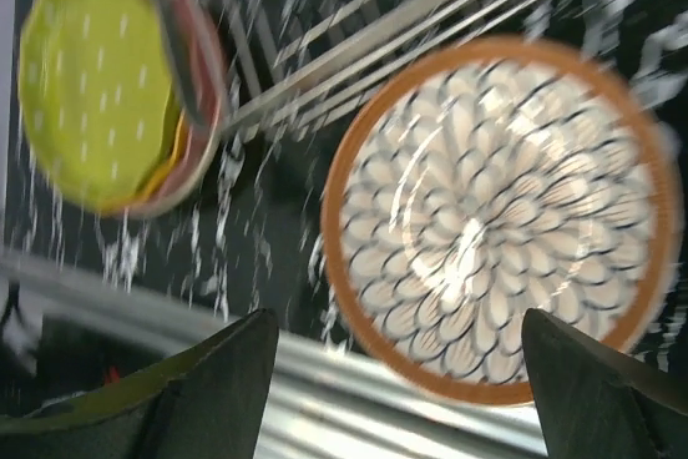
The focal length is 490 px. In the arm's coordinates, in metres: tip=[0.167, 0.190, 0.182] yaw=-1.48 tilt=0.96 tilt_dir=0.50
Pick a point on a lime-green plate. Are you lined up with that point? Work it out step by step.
Lime-green plate: pixel (101, 112)
Where the gripper would land, going straight down: (535, 285)
Error right in the picture ≈ -0.364 m
Error up in the picture ≈ 0.144 m
Picture right, in the arm's axes = (cos(yaw), sin(yaw)) = (cos(-1.48), sin(-1.48)) = (0.091, -0.996)
Picture up, in the arm's axes = (-sin(yaw), cos(yaw)) = (0.996, 0.091)
Move = error right · picture right + error up · picture up = -0.364 · (0.091, -0.996) + 0.144 · (0.996, 0.091) = (0.110, 0.376) m
Goal = tip + move = (0.167, 0.190) + (0.110, 0.376) = (0.277, 0.566) m
Length of the move = √(0.110² + 0.376²) = 0.392 m
Lined up (within 0.02 m)? 0.392 ≥ 0.02, so no
